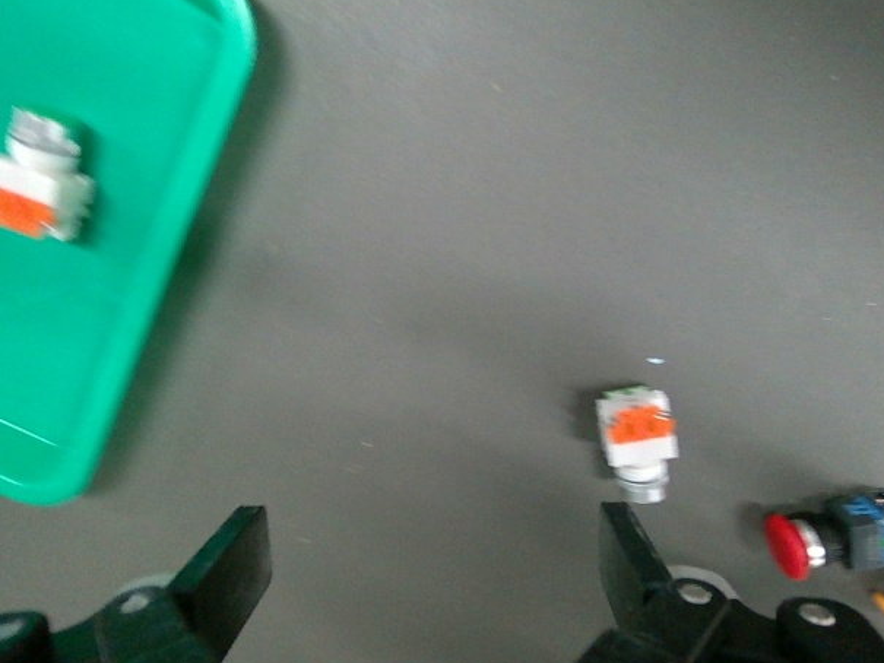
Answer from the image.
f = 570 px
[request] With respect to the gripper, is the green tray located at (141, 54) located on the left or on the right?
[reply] left
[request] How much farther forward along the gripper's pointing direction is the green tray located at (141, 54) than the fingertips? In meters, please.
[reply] 0.145
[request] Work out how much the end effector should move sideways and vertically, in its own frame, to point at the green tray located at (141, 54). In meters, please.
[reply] 0.162 to the left and 0.192 up
